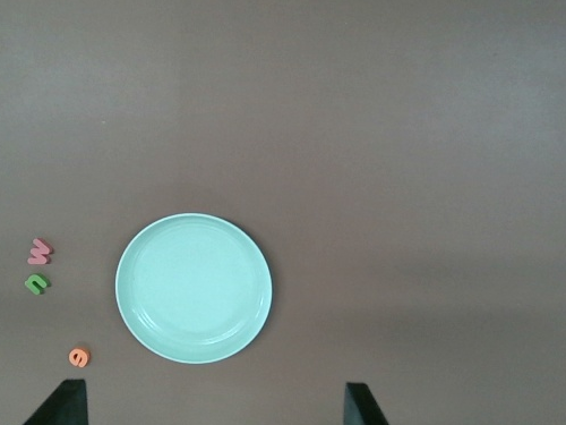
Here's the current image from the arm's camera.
[INFO] jaw tips to the green plate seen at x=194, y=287 forward along the tool axis: 40.9cm
[INFO] the green plate lateral side vs the fingertips: left
